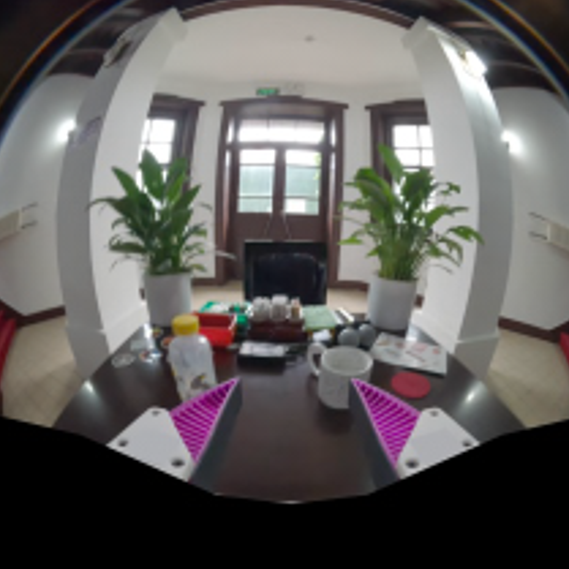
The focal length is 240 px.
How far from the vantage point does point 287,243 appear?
1225 millimetres

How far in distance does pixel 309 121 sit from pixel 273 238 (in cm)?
206.8

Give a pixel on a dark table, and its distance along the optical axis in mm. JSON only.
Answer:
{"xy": [281, 447], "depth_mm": 288}

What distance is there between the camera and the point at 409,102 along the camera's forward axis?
2.32 meters

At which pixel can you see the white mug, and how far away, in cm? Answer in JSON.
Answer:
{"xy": [338, 374], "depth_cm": 34.7}

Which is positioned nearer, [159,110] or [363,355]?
[363,355]

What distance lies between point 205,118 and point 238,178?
1.19m

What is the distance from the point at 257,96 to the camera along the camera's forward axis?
274.3cm

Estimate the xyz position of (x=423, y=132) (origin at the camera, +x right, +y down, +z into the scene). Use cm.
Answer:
(199.1, -223.6, 245.8)

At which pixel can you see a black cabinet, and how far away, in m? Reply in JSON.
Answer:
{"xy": [281, 268], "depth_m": 1.097}

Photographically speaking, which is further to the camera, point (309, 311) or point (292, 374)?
point (309, 311)

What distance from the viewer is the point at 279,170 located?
342.6 centimetres

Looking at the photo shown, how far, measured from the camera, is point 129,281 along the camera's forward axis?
135.6 centimetres

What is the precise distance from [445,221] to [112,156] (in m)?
2.04

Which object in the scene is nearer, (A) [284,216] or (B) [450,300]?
(B) [450,300]

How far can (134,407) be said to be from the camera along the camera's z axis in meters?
0.33

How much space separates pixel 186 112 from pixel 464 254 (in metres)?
4.08

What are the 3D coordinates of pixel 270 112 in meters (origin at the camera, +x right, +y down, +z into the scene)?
(-0.241, -2.740, 3.070)

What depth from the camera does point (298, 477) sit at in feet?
0.77

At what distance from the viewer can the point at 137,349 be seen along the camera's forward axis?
20.41 inches
